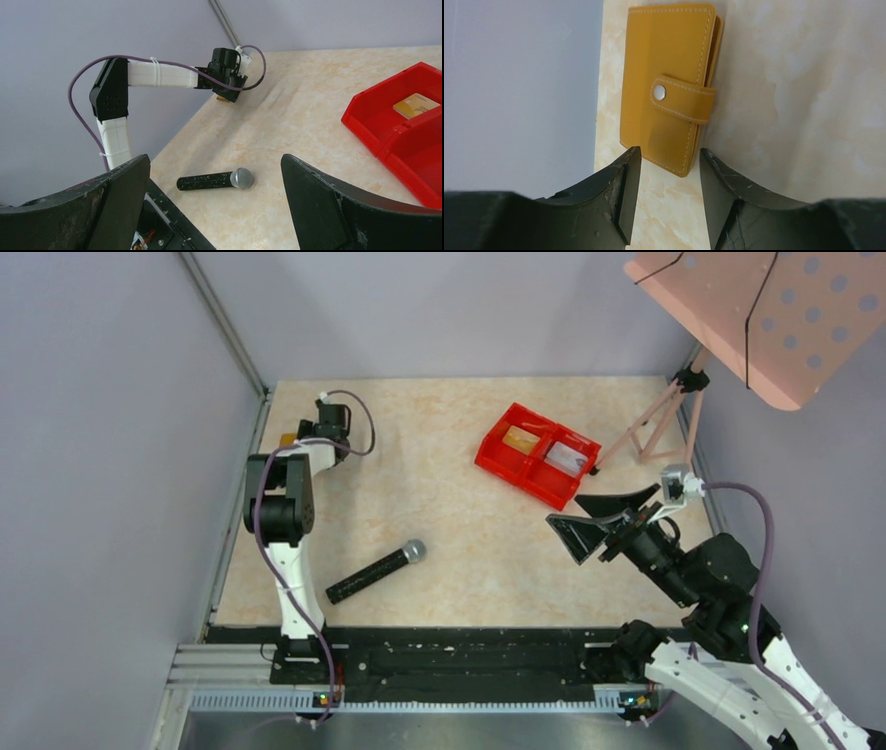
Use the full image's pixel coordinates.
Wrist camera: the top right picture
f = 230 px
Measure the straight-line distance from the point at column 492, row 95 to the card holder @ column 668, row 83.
0.194 m
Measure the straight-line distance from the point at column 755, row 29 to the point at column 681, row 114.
0.060 m
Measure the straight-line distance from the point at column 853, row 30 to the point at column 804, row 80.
0.025 m
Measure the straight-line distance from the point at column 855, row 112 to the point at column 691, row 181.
0.104 m
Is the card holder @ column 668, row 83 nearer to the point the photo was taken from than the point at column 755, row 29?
Nope
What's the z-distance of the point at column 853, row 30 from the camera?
0.090 m
